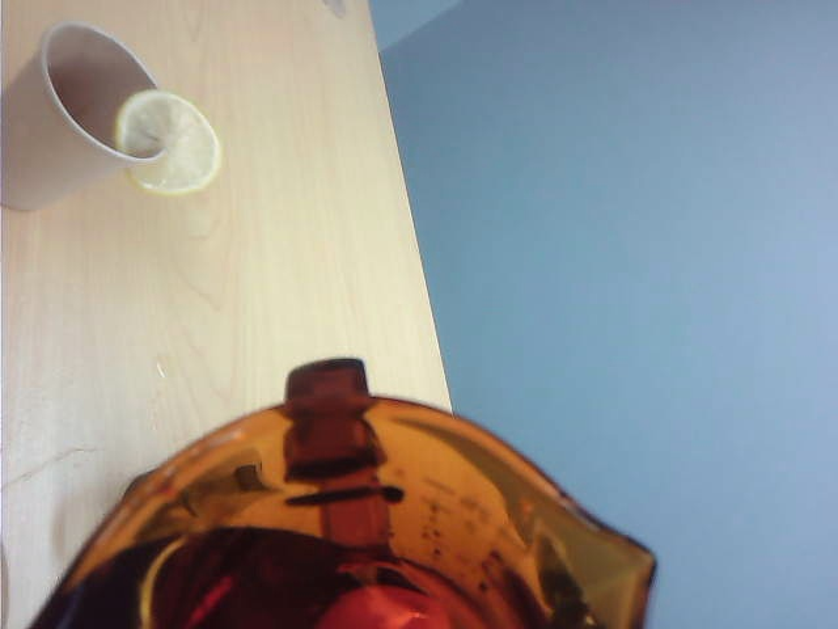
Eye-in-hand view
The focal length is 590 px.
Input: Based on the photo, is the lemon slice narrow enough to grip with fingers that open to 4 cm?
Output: no
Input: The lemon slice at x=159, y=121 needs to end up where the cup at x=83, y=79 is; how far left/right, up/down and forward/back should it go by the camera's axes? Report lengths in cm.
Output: left 4.5 cm / up 2.5 cm / forward 0.6 cm
